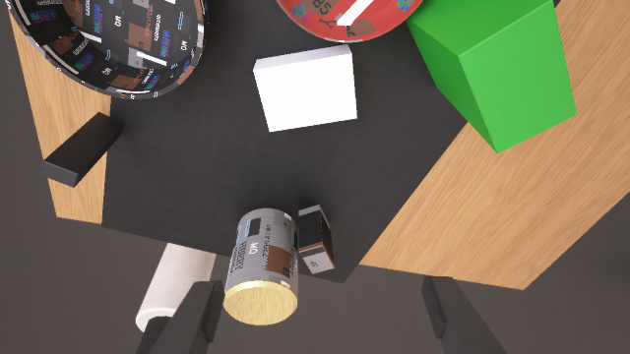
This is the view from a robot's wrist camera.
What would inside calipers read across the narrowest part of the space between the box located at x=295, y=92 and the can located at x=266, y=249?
~11.5 centimetres.
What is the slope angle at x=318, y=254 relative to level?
~0 degrees.
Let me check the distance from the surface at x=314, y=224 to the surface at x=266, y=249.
~6.2 centimetres.
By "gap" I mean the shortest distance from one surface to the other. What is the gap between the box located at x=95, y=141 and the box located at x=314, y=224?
~20.5 centimetres.
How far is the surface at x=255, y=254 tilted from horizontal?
~90 degrees.
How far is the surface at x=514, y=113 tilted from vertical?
~90 degrees.
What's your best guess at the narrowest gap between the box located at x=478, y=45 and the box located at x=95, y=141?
~27.6 centimetres.
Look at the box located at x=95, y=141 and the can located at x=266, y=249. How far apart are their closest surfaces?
~15.5 centimetres.
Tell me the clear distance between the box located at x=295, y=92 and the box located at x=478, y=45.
~5.0 centimetres.
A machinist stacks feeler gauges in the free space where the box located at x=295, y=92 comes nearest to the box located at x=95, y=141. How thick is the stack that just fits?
~14.2 centimetres.
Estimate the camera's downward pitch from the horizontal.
~54 degrees.
